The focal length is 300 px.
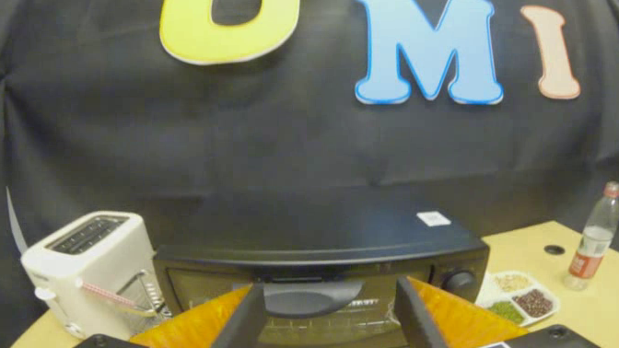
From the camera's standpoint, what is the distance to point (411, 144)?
23.33 inches

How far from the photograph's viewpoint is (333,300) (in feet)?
0.777

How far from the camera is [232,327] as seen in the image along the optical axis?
10.5 cm

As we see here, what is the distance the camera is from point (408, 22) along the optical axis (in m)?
0.540

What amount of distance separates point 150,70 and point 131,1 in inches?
9.55

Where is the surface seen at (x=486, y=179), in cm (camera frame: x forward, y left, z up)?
(61.0, -41.9, -2.0)

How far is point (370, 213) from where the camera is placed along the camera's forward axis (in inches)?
15.19

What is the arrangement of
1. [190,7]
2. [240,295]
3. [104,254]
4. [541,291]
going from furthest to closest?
[190,7], [541,291], [104,254], [240,295]

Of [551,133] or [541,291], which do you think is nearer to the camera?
[541,291]

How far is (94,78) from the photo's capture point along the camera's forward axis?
502 mm

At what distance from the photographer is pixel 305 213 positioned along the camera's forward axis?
1.297 ft

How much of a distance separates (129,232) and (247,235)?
22.0 centimetres

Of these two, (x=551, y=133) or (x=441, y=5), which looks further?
(x=551, y=133)

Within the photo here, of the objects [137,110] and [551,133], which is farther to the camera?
[551,133]

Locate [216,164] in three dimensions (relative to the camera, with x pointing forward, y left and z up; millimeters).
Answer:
(579, 189, 20)

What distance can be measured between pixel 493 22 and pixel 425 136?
0.408 meters

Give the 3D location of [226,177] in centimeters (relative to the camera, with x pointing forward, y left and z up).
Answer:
(58.8, 17.1, -0.9)

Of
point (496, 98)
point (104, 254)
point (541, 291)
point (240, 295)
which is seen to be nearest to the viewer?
point (240, 295)

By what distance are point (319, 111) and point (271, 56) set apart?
0.522 feet

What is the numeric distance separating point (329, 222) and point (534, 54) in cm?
75.6

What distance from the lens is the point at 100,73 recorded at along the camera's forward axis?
502 millimetres

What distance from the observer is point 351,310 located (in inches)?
11.03

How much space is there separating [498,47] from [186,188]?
2.721ft
